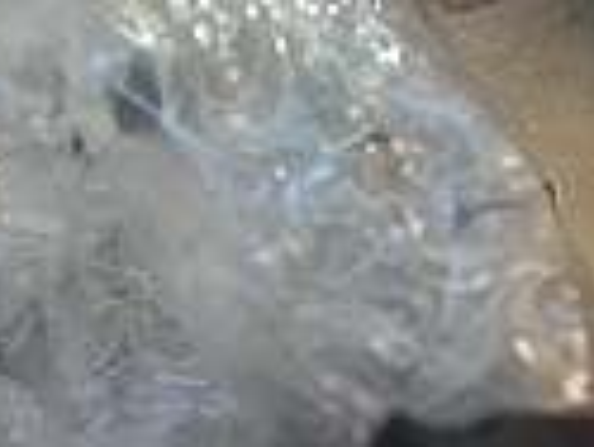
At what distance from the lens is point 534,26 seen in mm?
1210

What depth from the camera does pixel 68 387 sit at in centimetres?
17.4

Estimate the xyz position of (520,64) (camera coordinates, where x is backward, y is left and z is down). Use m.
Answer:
(-1.162, -0.568, -0.408)

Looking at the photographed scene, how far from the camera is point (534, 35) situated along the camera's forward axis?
1.20 m

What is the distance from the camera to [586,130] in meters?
0.96

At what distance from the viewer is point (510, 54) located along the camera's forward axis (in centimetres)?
117.6

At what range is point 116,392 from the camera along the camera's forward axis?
0.573ft

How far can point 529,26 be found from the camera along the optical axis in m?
1.20

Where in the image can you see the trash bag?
(211, 225)

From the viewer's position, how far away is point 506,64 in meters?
1.16
